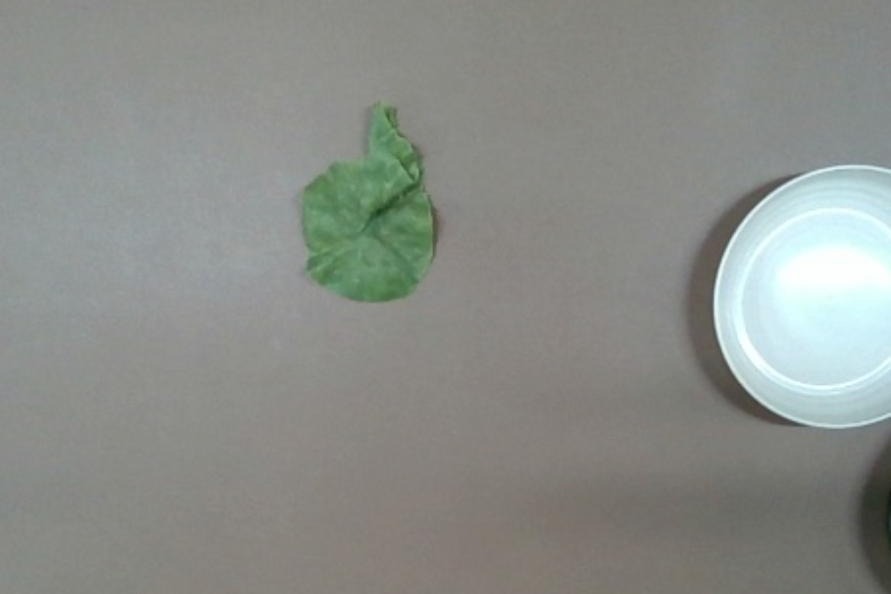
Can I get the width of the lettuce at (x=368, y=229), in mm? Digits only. 101
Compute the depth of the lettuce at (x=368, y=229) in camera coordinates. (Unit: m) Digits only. 0.589
